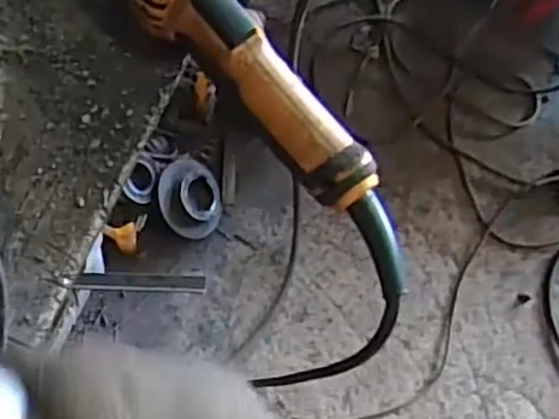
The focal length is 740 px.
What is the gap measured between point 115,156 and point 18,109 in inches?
2.40

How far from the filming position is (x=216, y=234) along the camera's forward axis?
4.255 ft

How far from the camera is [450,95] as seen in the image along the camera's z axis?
4.757ft

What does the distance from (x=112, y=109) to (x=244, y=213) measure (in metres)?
0.927

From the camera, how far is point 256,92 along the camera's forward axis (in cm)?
37.3

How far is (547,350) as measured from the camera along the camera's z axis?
4.474ft

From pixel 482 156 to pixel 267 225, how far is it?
42.3 centimetres

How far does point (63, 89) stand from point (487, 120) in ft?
3.891

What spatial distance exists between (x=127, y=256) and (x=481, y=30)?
77.4 cm

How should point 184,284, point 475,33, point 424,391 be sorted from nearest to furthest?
point 184,284, point 424,391, point 475,33

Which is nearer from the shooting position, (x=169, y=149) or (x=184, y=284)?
(x=184, y=284)

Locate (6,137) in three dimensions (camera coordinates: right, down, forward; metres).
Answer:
(-0.146, -0.040, 0.383)

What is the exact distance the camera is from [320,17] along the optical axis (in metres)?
1.459

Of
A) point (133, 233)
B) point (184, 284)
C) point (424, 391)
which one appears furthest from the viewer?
point (424, 391)

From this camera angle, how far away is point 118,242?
117.0 cm

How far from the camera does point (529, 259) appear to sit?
4.572 ft

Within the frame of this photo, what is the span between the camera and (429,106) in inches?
56.29

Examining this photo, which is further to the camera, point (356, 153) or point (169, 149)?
point (169, 149)

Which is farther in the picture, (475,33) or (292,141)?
(475,33)

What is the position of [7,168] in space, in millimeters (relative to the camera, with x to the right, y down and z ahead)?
(-143, -22, 377)

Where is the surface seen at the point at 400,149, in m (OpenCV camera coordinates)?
(0.212, -0.108, 1.420)

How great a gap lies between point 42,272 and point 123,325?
0.888 metres

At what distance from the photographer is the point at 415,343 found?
4.364 feet
